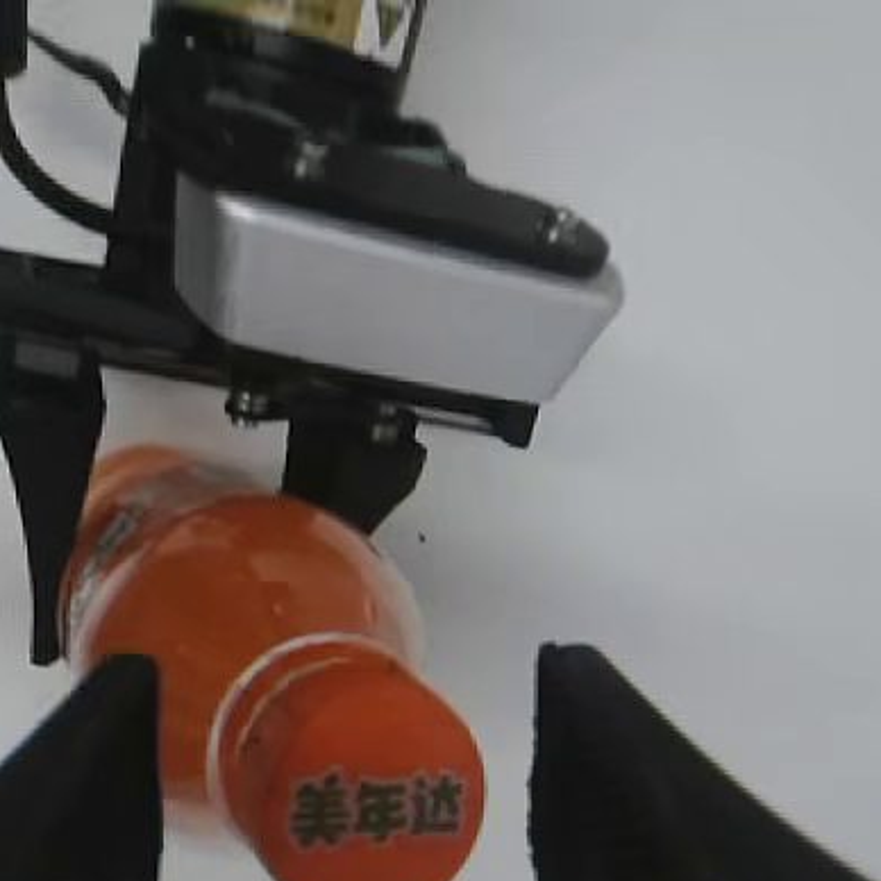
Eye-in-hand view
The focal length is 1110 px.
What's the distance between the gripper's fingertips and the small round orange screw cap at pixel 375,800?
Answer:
0.02 m
